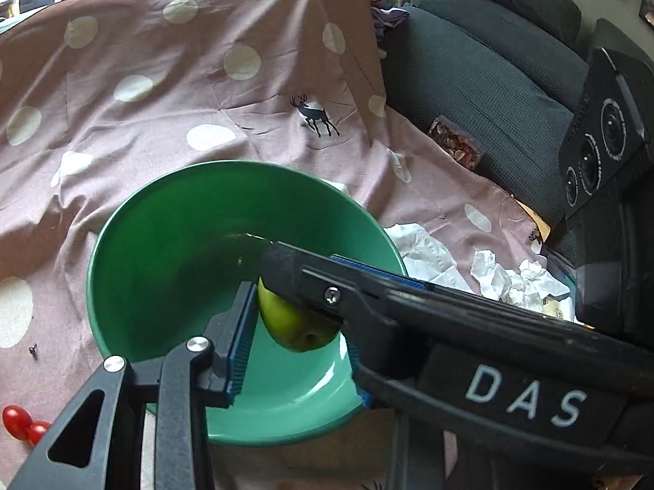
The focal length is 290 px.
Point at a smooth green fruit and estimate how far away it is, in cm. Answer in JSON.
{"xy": [300, 330], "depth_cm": 10.1}
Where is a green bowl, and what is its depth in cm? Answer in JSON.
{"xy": [175, 249], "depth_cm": 22.4}
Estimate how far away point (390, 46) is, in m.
0.602
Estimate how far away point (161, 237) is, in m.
0.210
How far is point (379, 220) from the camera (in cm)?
34.9
